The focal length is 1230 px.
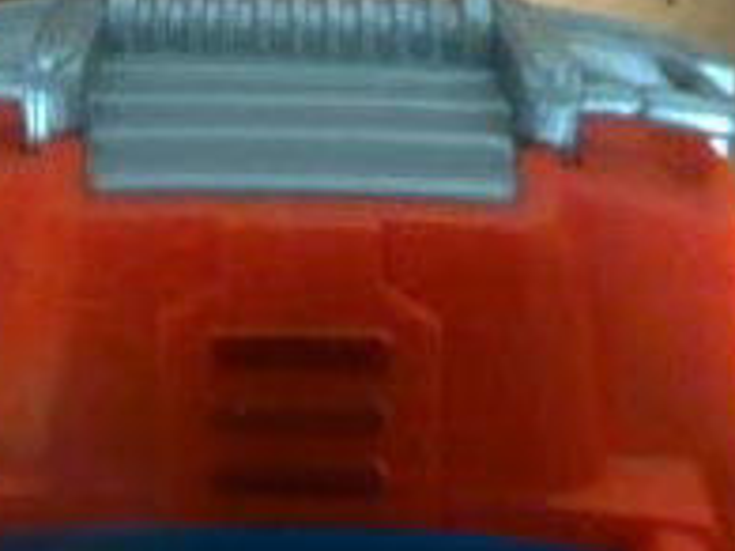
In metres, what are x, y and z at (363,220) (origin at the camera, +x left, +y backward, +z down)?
(0.000, -0.072, -0.003)

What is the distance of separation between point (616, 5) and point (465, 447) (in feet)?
0.435

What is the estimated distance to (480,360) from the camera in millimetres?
72

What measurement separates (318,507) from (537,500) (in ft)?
0.040

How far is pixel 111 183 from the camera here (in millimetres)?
72

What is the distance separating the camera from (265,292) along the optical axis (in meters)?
0.071

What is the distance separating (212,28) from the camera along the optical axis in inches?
3.25

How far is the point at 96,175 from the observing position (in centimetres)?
7.2

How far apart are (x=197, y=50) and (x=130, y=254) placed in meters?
0.018

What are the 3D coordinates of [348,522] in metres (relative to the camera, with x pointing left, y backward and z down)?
(0.001, -0.071, 0.014)

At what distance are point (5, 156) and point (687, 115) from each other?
0.045m

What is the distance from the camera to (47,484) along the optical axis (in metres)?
0.069

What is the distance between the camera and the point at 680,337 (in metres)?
0.076

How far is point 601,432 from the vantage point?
0.074 meters

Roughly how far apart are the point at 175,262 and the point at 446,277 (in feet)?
0.052

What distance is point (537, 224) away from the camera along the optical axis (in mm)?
74

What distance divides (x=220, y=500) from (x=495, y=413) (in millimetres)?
16

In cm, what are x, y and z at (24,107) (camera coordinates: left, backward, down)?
(2.2, -7.5, -1.1)
